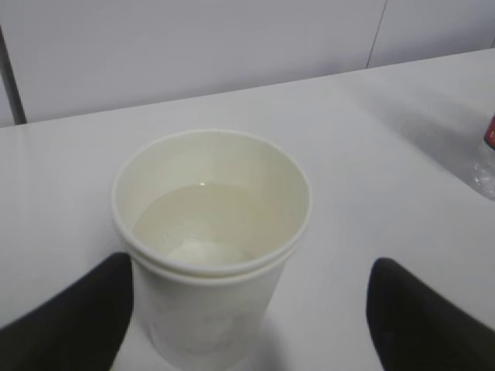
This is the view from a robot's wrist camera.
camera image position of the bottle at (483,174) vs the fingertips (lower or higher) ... Higher.
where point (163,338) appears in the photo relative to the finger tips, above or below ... Below.
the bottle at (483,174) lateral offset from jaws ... Right: 19.9cm.
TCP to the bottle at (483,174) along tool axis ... 20.7cm.
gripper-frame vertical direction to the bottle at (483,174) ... Down.
